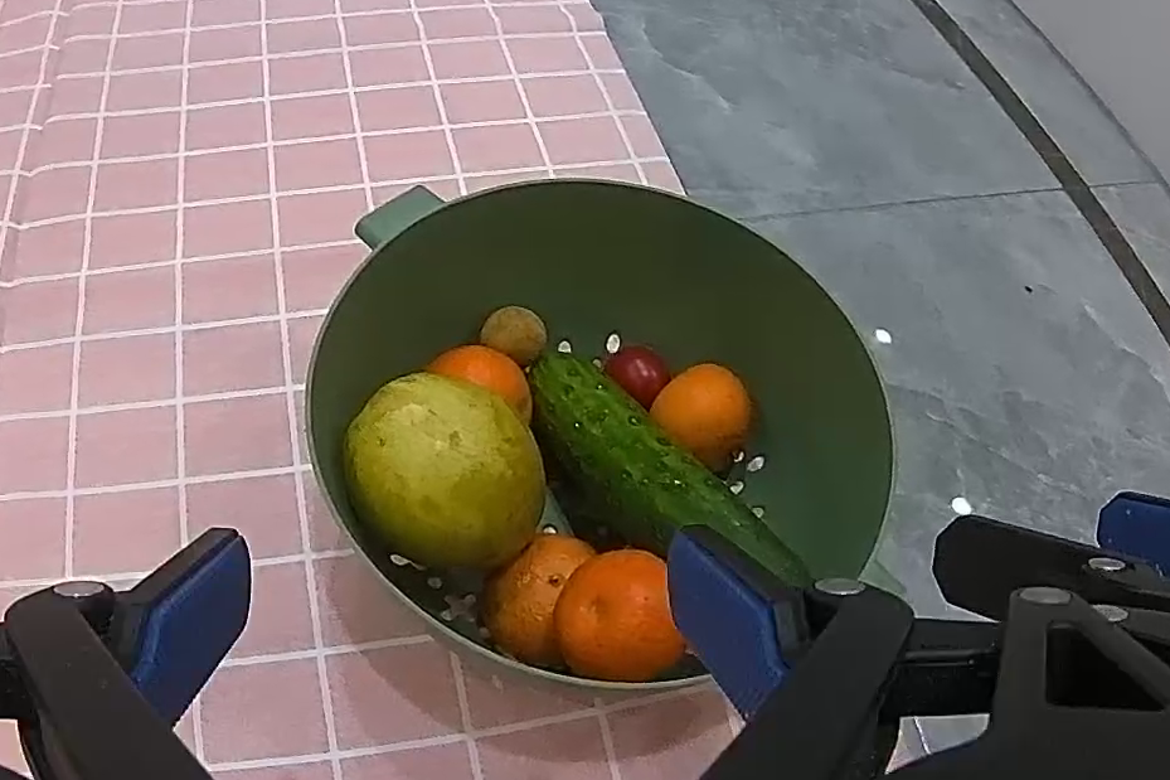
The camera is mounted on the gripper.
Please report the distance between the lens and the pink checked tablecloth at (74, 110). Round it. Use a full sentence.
The depth of the pink checked tablecloth at (74, 110) is 49 centimetres.

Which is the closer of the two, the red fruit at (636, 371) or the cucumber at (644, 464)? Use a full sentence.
Between the red fruit at (636, 371) and the cucumber at (644, 464), the one that comes first in depth is the cucumber.

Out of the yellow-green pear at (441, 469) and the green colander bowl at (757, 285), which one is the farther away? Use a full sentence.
As for the yellow-green pear at (441, 469) and the green colander bowl at (757, 285), the farther away is the green colander bowl.

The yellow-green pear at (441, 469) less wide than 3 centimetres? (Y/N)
N

